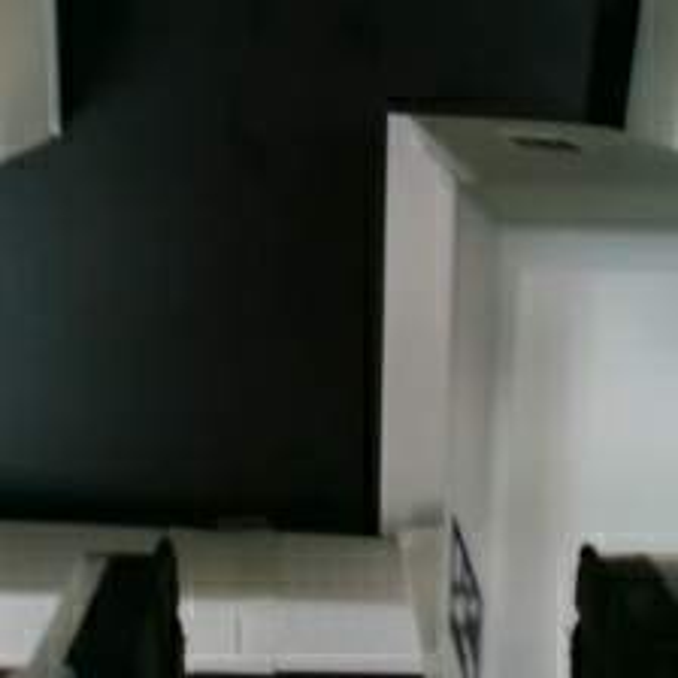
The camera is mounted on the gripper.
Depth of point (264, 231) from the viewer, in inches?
The depth is 9.1 inches.
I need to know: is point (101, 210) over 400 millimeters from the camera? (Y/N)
N
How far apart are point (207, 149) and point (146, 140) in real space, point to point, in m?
~0.027 meters
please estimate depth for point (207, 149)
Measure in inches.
The depth is 8.8 inches.
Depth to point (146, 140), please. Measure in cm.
That's 22.0 centimeters.
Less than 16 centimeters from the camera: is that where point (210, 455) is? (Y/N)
N
